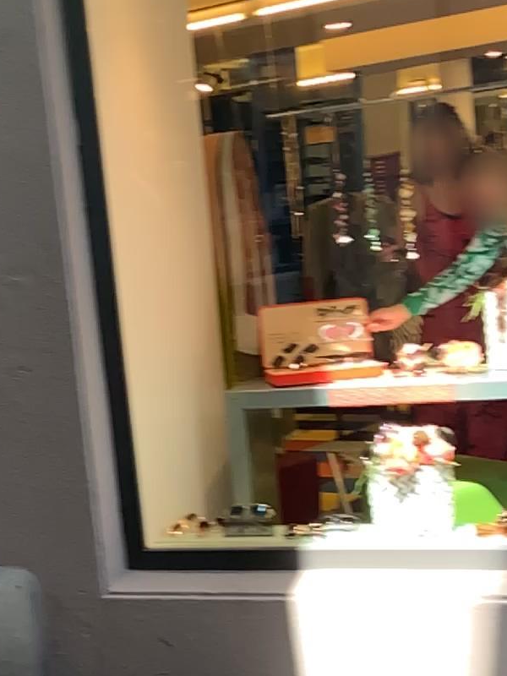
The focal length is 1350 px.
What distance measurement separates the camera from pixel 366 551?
3.87m

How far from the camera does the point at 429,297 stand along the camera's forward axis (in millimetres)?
4625

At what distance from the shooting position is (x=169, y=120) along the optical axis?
14.9 ft

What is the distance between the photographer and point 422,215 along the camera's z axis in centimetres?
459

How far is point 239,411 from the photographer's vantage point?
4730 millimetres

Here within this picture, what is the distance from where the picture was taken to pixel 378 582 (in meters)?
3.82

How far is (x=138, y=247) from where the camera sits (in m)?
4.31

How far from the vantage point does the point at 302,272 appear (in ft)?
15.9

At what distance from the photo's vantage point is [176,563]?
4031 millimetres
